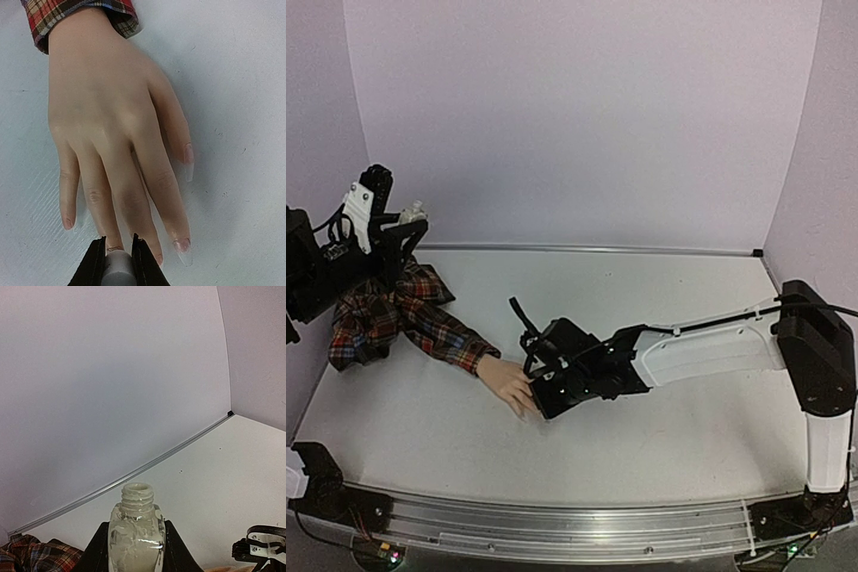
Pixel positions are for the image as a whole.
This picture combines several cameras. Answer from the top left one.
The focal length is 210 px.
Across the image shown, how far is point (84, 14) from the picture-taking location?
125 mm

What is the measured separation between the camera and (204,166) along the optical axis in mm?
143

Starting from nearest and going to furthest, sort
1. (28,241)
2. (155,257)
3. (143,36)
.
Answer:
(155,257)
(28,241)
(143,36)

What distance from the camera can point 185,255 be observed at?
0.133 meters

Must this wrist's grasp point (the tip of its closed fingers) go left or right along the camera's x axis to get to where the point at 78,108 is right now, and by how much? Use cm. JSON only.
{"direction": "left", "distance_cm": 2.9}

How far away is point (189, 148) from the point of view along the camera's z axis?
0.132 metres

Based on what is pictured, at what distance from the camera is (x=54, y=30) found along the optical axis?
0.124 metres

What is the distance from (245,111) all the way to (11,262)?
0.235 meters

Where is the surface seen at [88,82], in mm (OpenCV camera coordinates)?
(-32, -37, 117)

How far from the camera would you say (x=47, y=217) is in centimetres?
14.0

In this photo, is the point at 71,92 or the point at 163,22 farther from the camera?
the point at 163,22

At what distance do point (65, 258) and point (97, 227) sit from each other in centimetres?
5.1

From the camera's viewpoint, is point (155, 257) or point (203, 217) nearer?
point (155, 257)

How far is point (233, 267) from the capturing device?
129 millimetres

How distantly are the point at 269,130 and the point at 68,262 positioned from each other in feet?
0.621

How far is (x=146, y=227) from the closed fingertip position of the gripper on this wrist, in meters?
0.021

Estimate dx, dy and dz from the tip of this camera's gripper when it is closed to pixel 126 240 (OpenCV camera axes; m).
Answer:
(-0.001, 0.014, 0.034)

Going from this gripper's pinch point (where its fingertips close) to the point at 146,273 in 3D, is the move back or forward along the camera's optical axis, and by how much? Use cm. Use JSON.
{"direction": "back", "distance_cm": 2.8}

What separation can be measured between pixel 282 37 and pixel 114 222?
231 mm

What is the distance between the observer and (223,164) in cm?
14.3

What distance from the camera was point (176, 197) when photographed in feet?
0.372

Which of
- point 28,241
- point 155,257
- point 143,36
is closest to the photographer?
point 155,257

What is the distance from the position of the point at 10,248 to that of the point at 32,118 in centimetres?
11.7

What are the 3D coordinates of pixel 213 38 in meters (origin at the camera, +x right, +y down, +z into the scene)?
(0.065, -0.093, 0.161)

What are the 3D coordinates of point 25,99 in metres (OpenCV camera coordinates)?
(-0.102, -0.039, 0.158)

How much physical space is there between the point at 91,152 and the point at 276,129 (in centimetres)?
14.4

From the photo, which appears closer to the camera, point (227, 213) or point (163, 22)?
point (227, 213)
